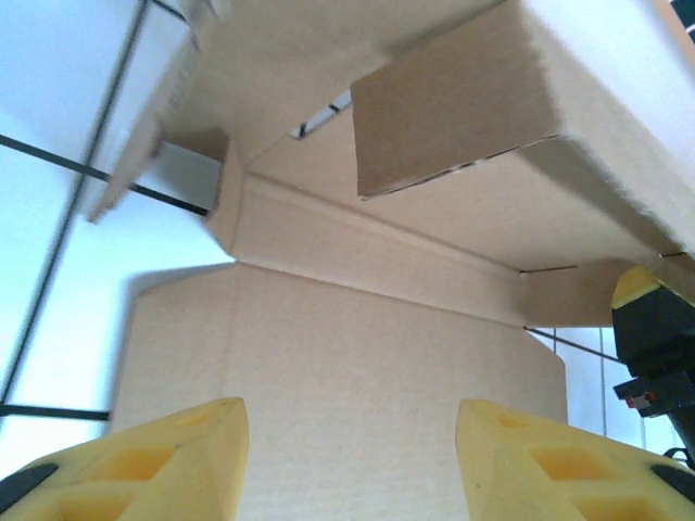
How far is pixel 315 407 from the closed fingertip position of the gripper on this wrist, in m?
0.151

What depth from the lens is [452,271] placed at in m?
0.328

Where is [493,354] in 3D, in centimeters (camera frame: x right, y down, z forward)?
(11.8, 7.3, 34.2)

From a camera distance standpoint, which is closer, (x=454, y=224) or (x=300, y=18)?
(x=300, y=18)

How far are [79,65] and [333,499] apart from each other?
9.85 inches

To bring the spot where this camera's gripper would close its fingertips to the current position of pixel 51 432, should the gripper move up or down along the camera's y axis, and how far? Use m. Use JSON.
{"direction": "down", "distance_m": 0.031}

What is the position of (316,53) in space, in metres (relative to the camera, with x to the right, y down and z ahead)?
(-0.009, -0.068, 0.138)

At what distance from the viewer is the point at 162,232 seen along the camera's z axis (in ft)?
0.664

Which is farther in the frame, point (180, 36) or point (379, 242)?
point (379, 242)

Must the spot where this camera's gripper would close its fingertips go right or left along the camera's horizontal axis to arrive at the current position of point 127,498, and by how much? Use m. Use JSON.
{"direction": "left", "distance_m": 0.031}

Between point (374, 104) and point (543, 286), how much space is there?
29.9cm

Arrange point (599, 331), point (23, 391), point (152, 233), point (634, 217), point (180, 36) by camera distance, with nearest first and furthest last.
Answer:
point (23, 391) → point (152, 233) → point (180, 36) → point (634, 217) → point (599, 331)

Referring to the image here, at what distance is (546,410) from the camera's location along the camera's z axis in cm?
37.9

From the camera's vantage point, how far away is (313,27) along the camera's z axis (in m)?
0.128

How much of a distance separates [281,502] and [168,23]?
0.253 meters

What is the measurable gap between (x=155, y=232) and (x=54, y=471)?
5.99 inches

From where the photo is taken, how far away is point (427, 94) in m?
0.114

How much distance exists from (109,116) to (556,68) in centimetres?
18.6

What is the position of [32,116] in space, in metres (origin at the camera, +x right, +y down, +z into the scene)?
(-0.131, -0.061, 0.177)

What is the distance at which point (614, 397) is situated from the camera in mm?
463

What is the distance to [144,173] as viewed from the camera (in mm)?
201

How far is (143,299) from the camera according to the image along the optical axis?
7.59 inches

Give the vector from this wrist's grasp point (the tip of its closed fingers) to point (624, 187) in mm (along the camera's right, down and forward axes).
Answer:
(71, -54, 17)

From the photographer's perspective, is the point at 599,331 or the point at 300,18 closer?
the point at 300,18

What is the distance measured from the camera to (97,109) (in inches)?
7.60

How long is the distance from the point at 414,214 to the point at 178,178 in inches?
5.62

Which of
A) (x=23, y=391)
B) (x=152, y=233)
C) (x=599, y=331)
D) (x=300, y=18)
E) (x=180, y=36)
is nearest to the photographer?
(x=300, y=18)
